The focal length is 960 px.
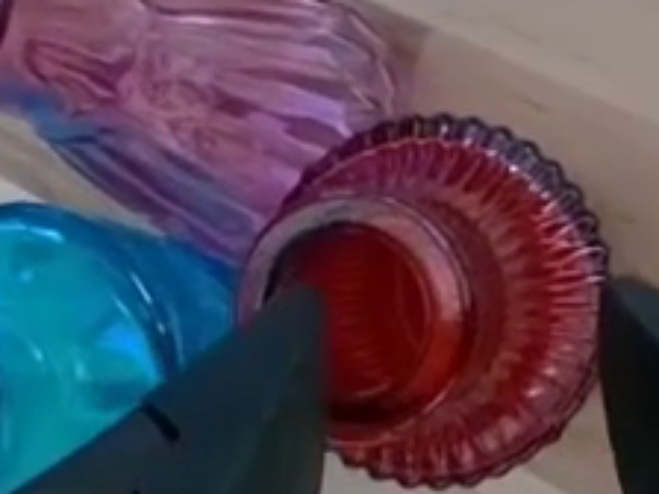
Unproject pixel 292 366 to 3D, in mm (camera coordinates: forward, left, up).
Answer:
(83, 3, -10)

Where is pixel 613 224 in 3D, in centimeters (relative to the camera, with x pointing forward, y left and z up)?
(22.5, -6.8, 0.6)

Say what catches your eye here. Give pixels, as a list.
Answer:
- red ribbed vase [428,289]

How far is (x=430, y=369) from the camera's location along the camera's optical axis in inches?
4.57

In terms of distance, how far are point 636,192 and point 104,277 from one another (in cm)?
12.3

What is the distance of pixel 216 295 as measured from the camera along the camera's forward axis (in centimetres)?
20.1

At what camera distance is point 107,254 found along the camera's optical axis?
0.605 ft

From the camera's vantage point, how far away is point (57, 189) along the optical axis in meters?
0.273

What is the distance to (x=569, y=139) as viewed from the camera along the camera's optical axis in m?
0.227

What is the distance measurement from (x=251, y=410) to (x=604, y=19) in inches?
7.09

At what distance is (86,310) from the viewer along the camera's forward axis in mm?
178

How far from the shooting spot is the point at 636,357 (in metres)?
0.091

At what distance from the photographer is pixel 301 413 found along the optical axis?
3.31 inches
